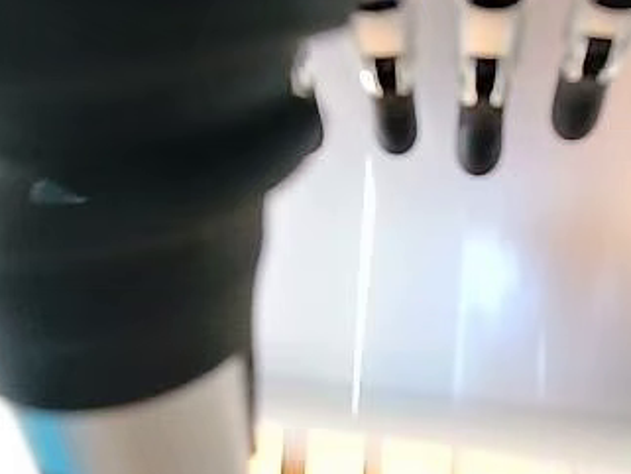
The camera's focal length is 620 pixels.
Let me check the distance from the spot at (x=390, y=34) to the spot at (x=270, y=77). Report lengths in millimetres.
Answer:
Looks like 100 mm.
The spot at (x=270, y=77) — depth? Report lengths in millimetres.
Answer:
About 63 mm.
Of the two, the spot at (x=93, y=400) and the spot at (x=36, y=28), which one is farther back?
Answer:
I think the spot at (x=93, y=400).
